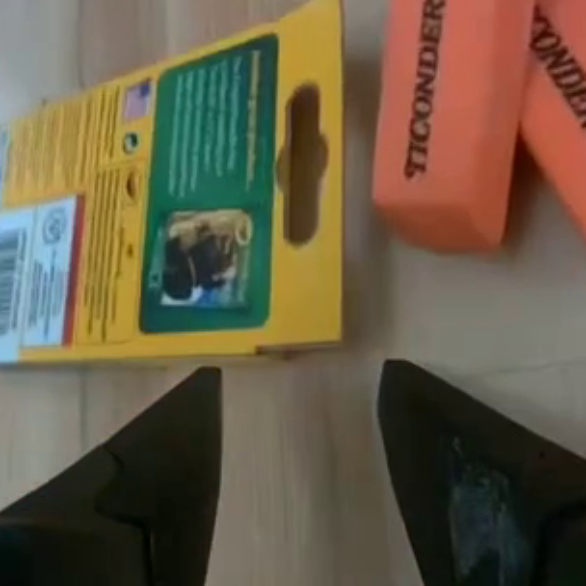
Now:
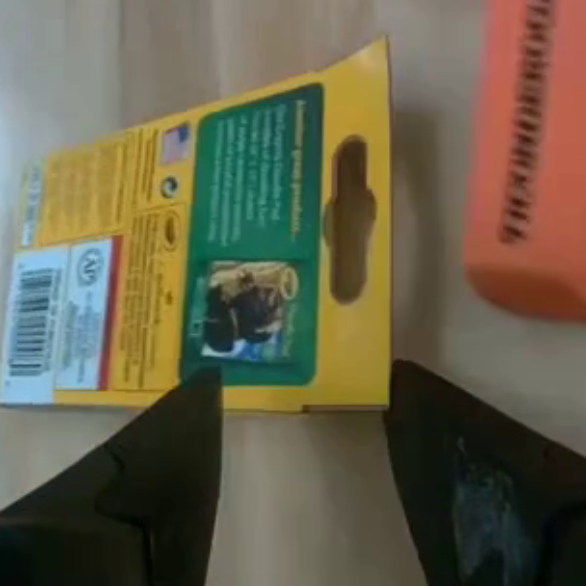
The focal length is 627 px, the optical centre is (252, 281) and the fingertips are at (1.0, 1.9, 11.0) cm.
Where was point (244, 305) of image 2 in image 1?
[201, 253]
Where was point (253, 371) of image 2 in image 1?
[209, 316]
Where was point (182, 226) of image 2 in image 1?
[142, 180]
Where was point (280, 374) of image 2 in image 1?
[235, 318]
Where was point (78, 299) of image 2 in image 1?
[43, 258]
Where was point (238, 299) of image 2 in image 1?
[195, 248]
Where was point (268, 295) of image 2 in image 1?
[224, 242]
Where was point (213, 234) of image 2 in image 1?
[172, 186]
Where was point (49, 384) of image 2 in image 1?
[15, 342]
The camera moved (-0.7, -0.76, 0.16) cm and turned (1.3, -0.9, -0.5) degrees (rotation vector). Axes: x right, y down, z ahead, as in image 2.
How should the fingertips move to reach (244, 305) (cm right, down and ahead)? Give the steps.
In image 1: (201, 253)
Lens distortion: small
Corrected for the turn = (201, 253) rotated by (-1.3, 0.9, 0.5) degrees = (211, 267)
Parallax in y = 267 - 305 = -38 px
Pixels from centre = 267 - 281 = -14 px
Depth = (focal length * move down - pixels from centre * move ahead) / parallax = (627 * (-0.76) - (-14) * 0.16) / (-38) = (-476.52 - (-2.24)) / (-38) = -474.28 / (-38) = 12.5 cm
Right of the camera = (x - centre x) * depth / focal length = (244 - 252) * 12.5 / 627 = -0.2 cm
Down from the camera = (y - centre y) * depth / focal length = (305 - 281) * 12.5 / 627 = 0.5 cm
From the fingertips = (right, down, depth) - fingertips = (-0.2, 0.5, 12.5) - (1.0, 1.9, 11.0) = (-1.2, -1.4, 1.5) cm
Is that point where the fingertips would close? no
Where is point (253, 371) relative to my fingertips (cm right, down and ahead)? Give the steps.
In image 1: (209, 316)
Lens distortion: small
Corrected for the turn = (209, 316) rotated by (-1.3, 0.9, 0.5) degrees = (218, 330)
Parallax in y = 330 - 371 = -41 px
Pixels from centre = 330 - 281 = 49 px
Depth = (focal length * move down - pixels from centre * move ahead) / parallax = (627 * (-0.76) - 49 * 0.16) / (-41) = (-476.52 - 7.84) / (-41) = -484.36 / (-41) = 11.8 cm
Right of the camera = (x - centre x) * depth / focal length = (253 - 252) * 11.8 / 627 = 0.0 cm
Down from the camera = (y - centre y) * depth / focal length = (371 - 281) * 11.8 / 627 = 1.7 cm
From the fingertips = (right, down, depth) - fingertips = (0.0, 1.7, 11.8) - (1.0, 1.9, 11.0) = (-1.0, -0.2, 0.8) cm
Is that point where the fingertips would close? maybe
